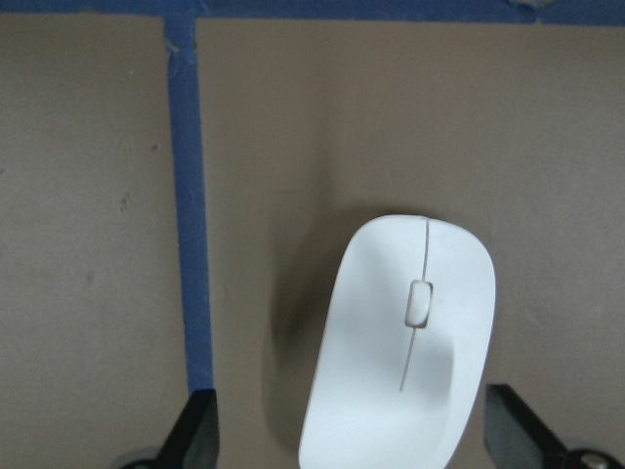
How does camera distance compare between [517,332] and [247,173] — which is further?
[517,332]

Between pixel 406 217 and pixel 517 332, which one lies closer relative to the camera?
pixel 406 217

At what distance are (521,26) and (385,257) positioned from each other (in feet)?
0.290

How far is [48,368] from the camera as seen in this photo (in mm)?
170

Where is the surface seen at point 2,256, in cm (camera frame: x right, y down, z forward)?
(-11.1, 0.9, 15.8)

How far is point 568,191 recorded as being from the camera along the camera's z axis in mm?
164

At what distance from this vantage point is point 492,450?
0.435 feet

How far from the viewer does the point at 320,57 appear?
0.147 metres

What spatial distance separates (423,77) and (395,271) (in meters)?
0.065

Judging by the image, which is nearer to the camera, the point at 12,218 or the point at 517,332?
the point at 12,218

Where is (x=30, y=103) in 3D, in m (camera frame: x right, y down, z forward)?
(-0.093, -0.042, 0.145)

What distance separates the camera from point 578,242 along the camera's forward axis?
16.9 cm

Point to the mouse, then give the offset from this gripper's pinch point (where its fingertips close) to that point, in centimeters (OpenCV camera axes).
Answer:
(404, 351), offset (1.9, -1.8, -0.2)

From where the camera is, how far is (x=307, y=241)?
0.163 m

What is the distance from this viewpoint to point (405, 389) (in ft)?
0.529

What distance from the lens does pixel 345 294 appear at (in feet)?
0.502

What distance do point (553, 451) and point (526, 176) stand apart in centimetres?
9.2
